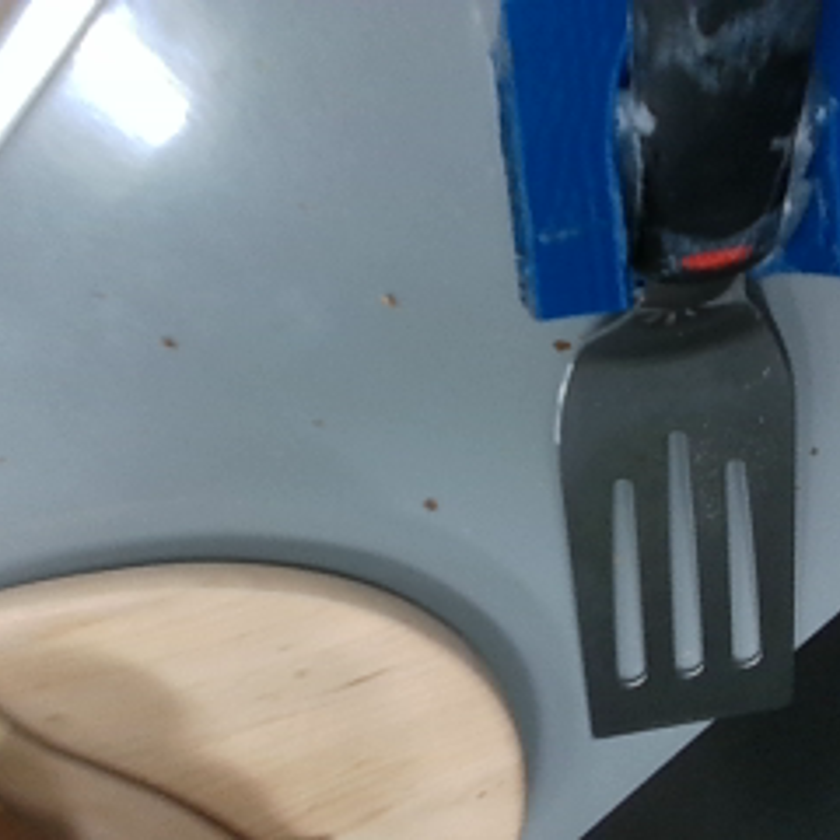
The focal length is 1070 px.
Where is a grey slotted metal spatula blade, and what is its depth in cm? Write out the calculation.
Pixel: (677, 414)
Endpoints: (567, 528), (793, 500)
Apparent size = √((793 - 567)² + (528 - 500)²) = 228 px
True size ≈ 4.2 cm
Depth = focal length × true size / apparent size = 1070 × 4.2 / 228 = 19.7 cm
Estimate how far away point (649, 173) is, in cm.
13.1
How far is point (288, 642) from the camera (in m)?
0.19
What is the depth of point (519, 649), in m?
0.21
